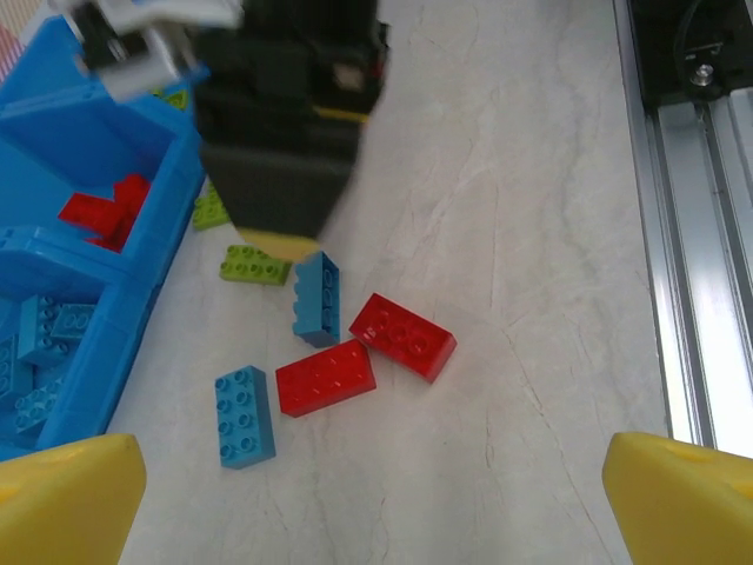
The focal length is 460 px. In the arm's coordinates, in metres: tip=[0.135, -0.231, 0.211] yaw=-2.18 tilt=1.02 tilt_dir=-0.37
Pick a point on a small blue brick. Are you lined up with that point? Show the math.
Small blue brick: at (244, 418)
Going straight down, the gripper lands at: (501, 512)
Gap right in the image ≈ -0.159 m
Gap up in the image ≈ 0.061 m
Image right, in the arm's axes = (cos(yaw), sin(yaw)) = (cos(-2.18), sin(-2.18)) = (-0.572, -0.820)
Image up, in the arm's axes = (-sin(yaw), cos(yaw)) = (0.820, -0.572)
Move = gap right × image right + gap up × image up = -0.159 × (-0.572, -0.820) + 0.061 × (0.820, -0.572) = (0.141, 0.095) m
New position = tip + move = (0.135, -0.231) + (0.141, 0.095) = (0.276, -0.136) m
Length of the move = √(0.141² + 0.095²) = 0.170 m
Lined up (within 0.02 m)? 0.170 ≥ 0.02, so no
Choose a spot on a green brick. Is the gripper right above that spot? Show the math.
Green brick: at (210, 214)
Going straight down, the gripper lands at: (501, 512)
Gap right in the image ≈ -0.227 m
Gap up in the image ≈ 0.255 m
Image right, in the arm's axes = (cos(yaw), sin(yaw)) = (cos(-2.18), sin(-2.18)) = (-0.572, -0.820)
Image up, in the arm's axes = (-sin(yaw), cos(yaw)) = (0.820, -0.572)
Move = gap right × image right + gap up × image up = -0.227 × (-0.572, -0.820) + 0.255 × (0.820, -0.572) = (0.339, 0.040) m
New position = tip + move = (0.135, -0.231) + (0.339, 0.040) = (0.474, -0.191) m
Length of the move = √(0.339² + 0.040²) = 0.341 m
Lined up (within 0.02 m)? 0.341 ≥ 0.02, so no
